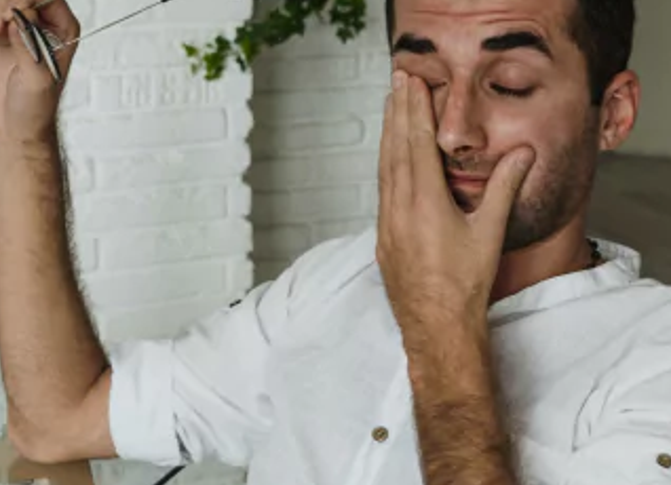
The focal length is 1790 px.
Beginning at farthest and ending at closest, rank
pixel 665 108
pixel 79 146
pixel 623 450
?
1. pixel 665 108
2. pixel 79 146
3. pixel 623 450

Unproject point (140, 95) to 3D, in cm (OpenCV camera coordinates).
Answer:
(-30, -22, 271)

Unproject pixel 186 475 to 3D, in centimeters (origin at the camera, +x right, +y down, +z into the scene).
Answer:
(-14, 22, 171)

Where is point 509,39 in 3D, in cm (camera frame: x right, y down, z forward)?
(14, -17, 150)

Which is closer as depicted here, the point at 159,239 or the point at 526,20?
the point at 526,20

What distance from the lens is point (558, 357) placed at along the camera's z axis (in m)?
1.46

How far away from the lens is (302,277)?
167 centimetres

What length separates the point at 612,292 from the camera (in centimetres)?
149

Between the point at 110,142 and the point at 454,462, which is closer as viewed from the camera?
the point at 454,462

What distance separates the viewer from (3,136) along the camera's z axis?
1.75 meters

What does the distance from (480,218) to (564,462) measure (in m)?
0.20

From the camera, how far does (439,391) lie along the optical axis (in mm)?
1364

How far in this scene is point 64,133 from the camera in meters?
2.62

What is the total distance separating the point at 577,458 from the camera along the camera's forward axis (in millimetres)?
1359

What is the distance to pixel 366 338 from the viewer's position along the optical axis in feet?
5.14

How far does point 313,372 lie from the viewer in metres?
1.58

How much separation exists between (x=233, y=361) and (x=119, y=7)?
111 cm

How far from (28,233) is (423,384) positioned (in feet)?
1.75

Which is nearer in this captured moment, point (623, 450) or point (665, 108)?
point (623, 450)

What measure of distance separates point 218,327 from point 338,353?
0.52ft

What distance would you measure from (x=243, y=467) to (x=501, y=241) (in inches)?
17.9

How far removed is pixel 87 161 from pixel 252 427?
1082 millimetres

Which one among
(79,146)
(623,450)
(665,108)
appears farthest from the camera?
(665,108)
